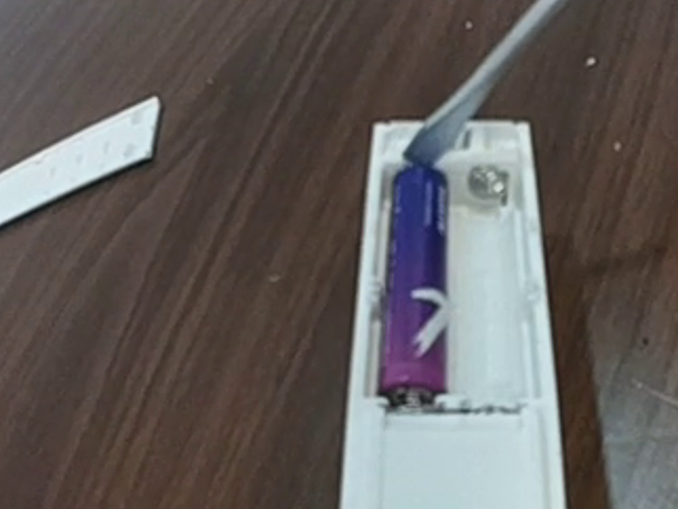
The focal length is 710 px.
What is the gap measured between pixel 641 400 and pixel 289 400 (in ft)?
0.251

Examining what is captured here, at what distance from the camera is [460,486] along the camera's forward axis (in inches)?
3.43

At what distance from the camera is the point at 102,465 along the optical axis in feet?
0.567

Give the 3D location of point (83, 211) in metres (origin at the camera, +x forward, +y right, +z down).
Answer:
(0.235, -0.089, -0.014)

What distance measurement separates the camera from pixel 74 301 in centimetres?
21.2

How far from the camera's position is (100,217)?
227 mm

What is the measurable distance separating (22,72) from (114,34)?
0.215 ft

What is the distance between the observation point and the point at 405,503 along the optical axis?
87 mm

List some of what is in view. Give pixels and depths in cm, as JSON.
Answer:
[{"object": "white remote control", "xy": [449, 438], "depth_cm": 9.2}]

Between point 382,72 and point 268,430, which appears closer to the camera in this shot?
point 268,430

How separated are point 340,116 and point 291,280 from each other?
53 mm

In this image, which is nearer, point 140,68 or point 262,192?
point 262,192

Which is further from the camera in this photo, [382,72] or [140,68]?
[140,68]

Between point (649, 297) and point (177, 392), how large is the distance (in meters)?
0.114

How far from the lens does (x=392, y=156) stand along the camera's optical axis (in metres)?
0.127

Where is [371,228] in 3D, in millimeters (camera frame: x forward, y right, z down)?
(119, 5, -4)

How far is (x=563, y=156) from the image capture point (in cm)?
16.0

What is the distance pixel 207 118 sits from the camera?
0.752ft
